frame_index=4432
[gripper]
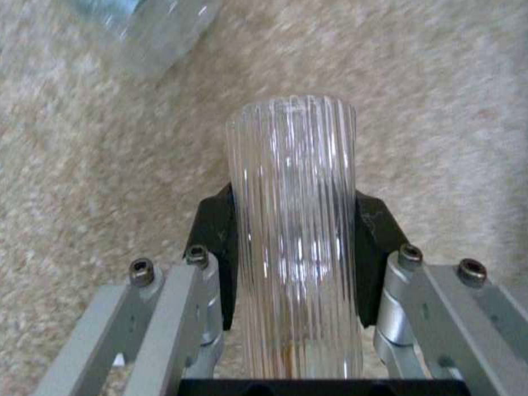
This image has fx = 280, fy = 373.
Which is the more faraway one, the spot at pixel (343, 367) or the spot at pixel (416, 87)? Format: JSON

{"value": "spot at pixel (416, 87)"}

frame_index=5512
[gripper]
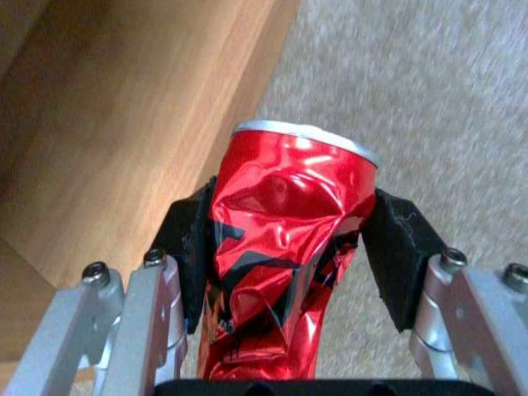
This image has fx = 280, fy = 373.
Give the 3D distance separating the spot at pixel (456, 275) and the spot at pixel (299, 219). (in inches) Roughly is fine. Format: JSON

{"value_in": 2}

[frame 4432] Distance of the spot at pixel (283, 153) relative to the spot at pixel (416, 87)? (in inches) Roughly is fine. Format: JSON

{"value_in": 7}

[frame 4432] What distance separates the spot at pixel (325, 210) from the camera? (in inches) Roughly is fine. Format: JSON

{"value_in": 4}

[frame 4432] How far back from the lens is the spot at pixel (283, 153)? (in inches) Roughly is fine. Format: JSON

{"value_in": 4}

